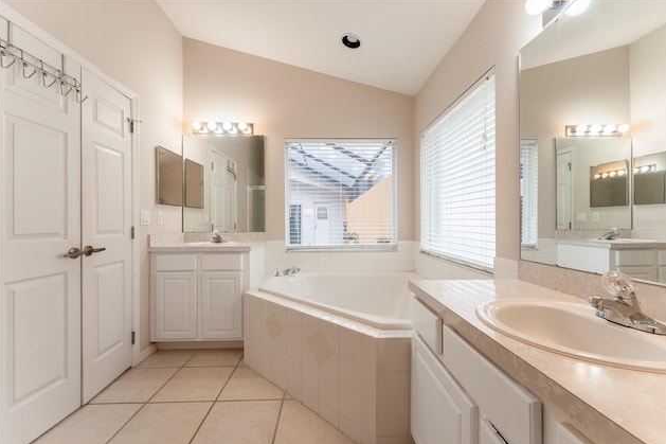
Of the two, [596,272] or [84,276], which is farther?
[84,276]

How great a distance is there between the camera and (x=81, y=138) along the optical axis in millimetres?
1648

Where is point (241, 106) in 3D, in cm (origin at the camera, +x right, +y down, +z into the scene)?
(-97, -123, 293)

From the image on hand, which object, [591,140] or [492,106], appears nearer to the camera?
[591,140]

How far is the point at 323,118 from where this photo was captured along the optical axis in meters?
2.95

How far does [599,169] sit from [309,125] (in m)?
2.45

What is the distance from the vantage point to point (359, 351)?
4.58 ft

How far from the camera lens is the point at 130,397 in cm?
173

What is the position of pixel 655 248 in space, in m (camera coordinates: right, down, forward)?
(0.96, 0.08, 0.80)

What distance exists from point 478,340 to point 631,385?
0.94 ft

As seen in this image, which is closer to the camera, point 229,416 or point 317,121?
point 229,416

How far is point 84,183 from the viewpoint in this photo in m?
1.66

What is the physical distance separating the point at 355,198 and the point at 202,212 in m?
1.62

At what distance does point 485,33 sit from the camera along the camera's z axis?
1.64 meters

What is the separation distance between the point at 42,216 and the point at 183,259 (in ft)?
3.27

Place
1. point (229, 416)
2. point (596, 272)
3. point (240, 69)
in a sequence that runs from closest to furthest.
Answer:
1. point (596, 272)
2. point (229, 416)
3. point (240, 69)

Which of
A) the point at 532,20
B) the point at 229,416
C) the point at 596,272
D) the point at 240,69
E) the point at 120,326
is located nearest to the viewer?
the point at 596,272

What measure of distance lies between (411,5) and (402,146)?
133cm

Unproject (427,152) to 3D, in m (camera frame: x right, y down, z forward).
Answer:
(0.92, -0.68, 2.67)

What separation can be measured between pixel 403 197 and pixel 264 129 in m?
1.68

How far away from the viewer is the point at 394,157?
3.00 m

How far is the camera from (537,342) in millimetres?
631

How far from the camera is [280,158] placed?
295 cm
